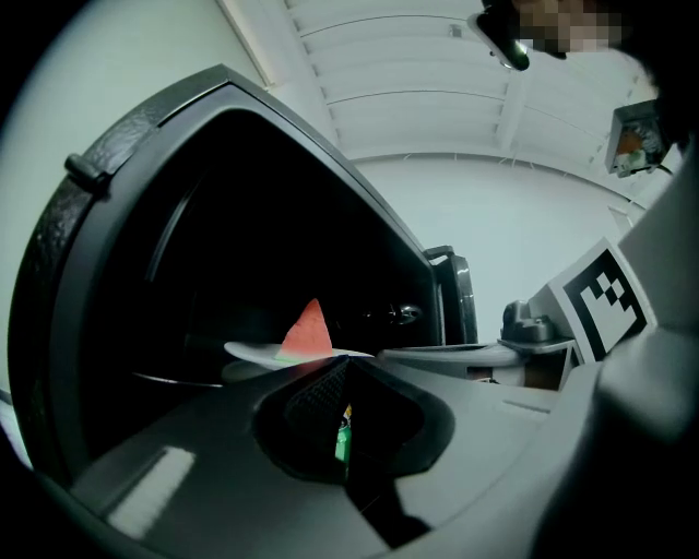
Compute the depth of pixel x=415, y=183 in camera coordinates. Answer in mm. approximately 1451 millimeters
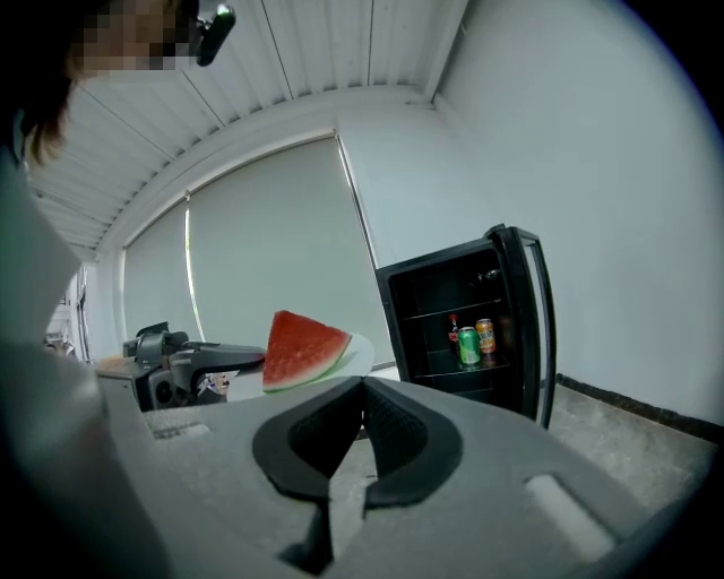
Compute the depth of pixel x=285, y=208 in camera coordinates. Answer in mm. approximately 1273 millimeters
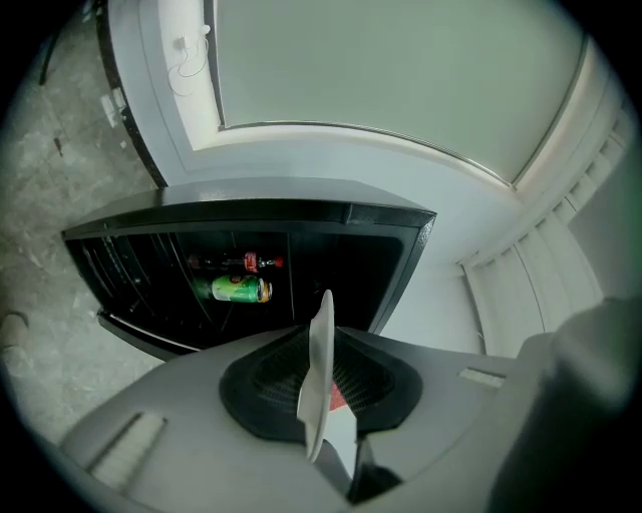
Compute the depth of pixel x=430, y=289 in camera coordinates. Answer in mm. approximately 1365 millimeters
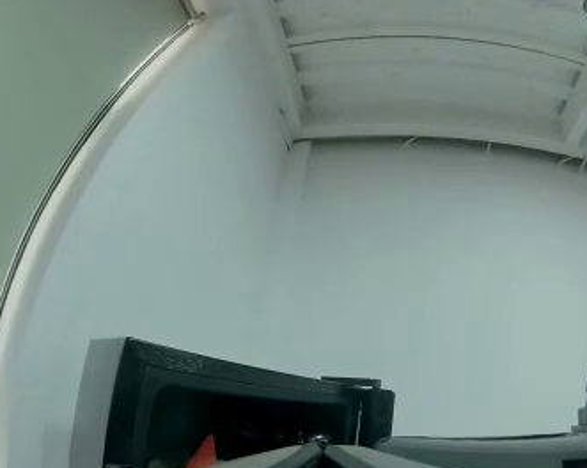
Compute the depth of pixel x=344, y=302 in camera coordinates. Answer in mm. approximately 1358 millimeters
